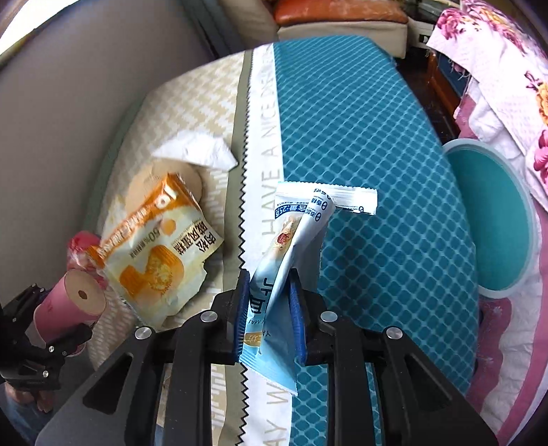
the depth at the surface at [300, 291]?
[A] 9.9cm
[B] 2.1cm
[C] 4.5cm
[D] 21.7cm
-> A
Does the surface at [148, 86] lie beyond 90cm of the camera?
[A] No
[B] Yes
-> A
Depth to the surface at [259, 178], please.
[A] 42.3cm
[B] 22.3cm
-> B
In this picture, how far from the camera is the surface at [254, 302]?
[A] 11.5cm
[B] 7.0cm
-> A
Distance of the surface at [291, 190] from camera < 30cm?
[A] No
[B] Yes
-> B
